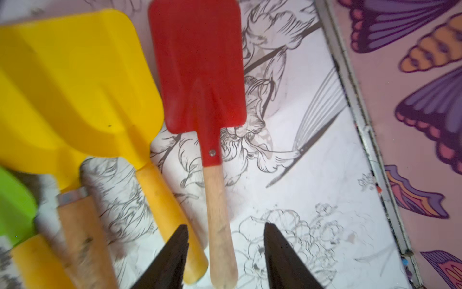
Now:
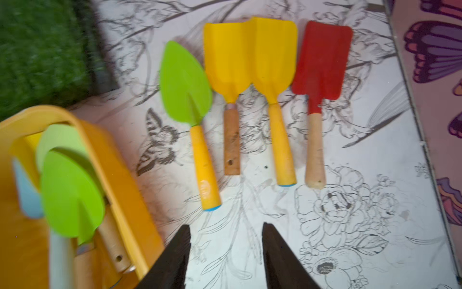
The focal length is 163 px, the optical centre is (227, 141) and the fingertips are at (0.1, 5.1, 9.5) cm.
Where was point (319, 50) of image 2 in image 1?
[191, 51]
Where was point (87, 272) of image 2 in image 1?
out of view
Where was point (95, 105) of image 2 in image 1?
out of view
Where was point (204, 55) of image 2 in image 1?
out of view
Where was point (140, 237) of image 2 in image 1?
out of view
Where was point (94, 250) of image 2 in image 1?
out of view
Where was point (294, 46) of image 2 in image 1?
[142, 56]
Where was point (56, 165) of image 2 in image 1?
out of view
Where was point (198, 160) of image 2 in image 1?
out of view
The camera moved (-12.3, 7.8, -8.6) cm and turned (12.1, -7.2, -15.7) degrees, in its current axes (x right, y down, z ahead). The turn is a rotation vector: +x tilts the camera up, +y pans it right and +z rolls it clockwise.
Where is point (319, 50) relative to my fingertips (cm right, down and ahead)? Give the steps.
Same point in image 1: (191, 51)
Lens distortion: small
Corrected for the turn = (191, 51) rotated by (-12.1, 7.2, 15.7) degrees = (233, 89)
Disparity in x = 233 - 319 = -86 px
Pixels from centre = 233 - 227 = 6 px
Depth = (focal length * move right - pixels from centre * move ahead) / disparity = (163 * (-12.3) - 6 * (-8.6)) / (-86) = (-2004.9 - (-51.6)) / (-86) = -1953.3 / (-86) = 22.7 cm
Right of the camera ~ 12.9 cm
Down from the camera ~ -11.9 cm
Offset = (right, down, depth) - fingertips = (12.9, -11.9, 22.7) - (0.1, 5.1, 9.5) = (12.8, -17.0, 13.2) cm
Between the fingers? no
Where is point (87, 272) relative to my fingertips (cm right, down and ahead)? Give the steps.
Same point in image 1: out of view, so can't triangulate
Estimated depth ~ 18.1 cm
Right of the camera ~ -15.6 cm
Down from the camera ~ 13.7 cm
Offset = (right, down, depth) - fingertips = (-15.6, 13.7, 18.1) - (0.1, 5.1, 9.5) = (-15.7, 8.6, 8.6) cm
Between the fingers? no
